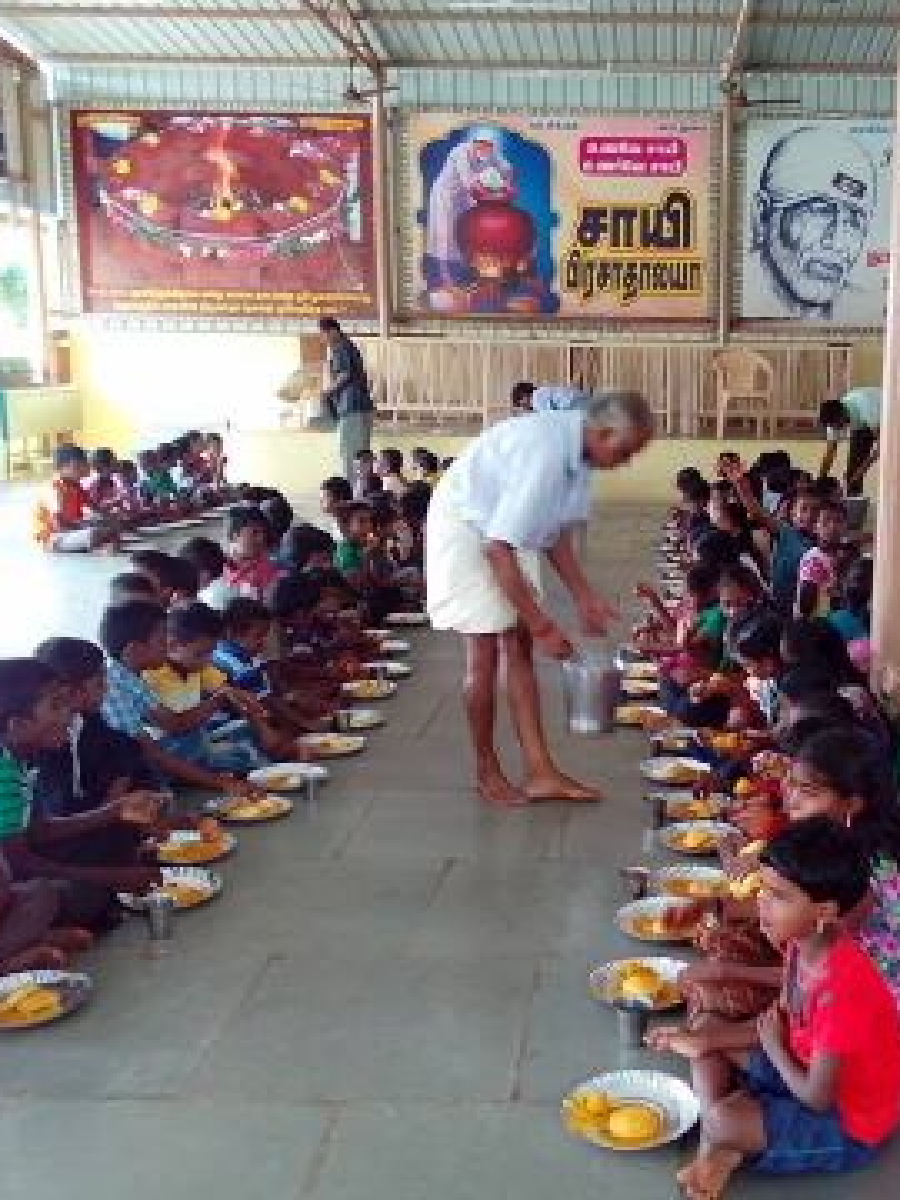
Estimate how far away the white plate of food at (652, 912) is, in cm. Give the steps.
Endpoints: (614, 924), (699, 924)
True span: about 22.9 cm
Span in the image = 699 - 614 = 85 px
Focal length: about 1300 px
Distance = focal length * true span / span in the image = 1300 * 22.9 / 85 = 350.2 cm
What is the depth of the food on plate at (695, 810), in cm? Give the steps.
Endpoints: (665, 809), (719, 808)
True span: about 17.5 cm
Span in the image = sqrt((719 - 665)^2 + (809 - 808)^2) = 54 px
Distance = focal length * true span / span in the image = 1300 * 17.5 / 54 = 421.3 cm
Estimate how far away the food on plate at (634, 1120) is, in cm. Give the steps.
Endpoints: (606, 1123), (664, 1123)
True span: about 11.3 cm
Span in the image = 664 - 606 = 58 px
Distance = focal length * true span / span in the image = 1300 * 11.3 / 58 = 253.3 cm
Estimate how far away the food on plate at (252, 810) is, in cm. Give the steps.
Endpoints: (223, 812), (290, 805)
True span: about 22.5 cm
Span in the image = sqrt((290 - 223)^2 + (812 - 805)^2) = 67 px
Distance = focal length * true span / span in the image = 1300 * 22.5 / 67 = 436.6 cm
